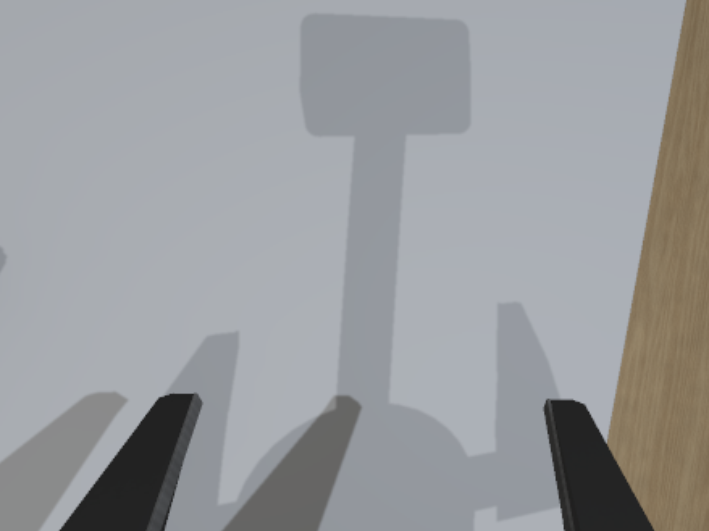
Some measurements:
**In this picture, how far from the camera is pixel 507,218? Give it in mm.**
From the viewpoint of this photo, pixel 507,218 is 177 mm away.

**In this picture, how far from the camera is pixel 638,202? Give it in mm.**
The depth of pixel 638,202 is 189 mm.

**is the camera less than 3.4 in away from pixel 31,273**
no

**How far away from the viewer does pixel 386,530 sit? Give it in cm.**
The estimated depth of pixel 386,530 from the camera is 15.3 cm.

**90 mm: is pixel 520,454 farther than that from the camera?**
yes

